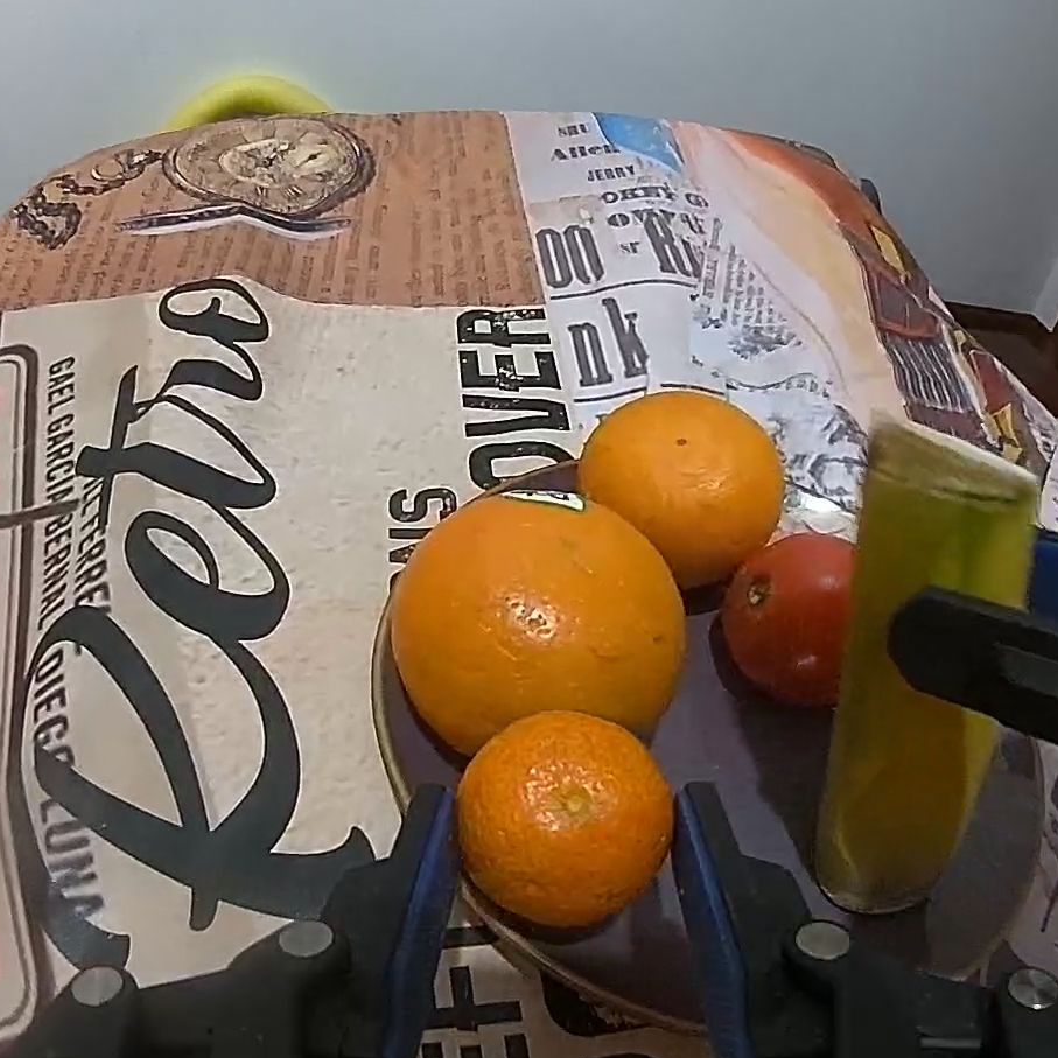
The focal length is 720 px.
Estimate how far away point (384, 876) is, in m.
0.09
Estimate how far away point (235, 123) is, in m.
0.35
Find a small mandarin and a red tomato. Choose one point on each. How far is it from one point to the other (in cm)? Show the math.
Small mandarin: at (567, 833), depth ≈ 10.5 cm
Red tomato: at (792, 615), depth ≈ 18.1 cm
Difference in the image plane ≈ 6.7 cm
Depth difference = 18.1 - 10.5 = 7.6 cm
Distance = √(difference in the image plane² + depth difference²) = √(6.7² + 7.6²) = 10.1 cm
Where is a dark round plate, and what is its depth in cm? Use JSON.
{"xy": [1002, 897], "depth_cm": 15.2}
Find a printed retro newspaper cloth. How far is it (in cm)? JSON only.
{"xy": [162, 522], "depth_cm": 20.2}
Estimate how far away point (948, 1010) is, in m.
0.07
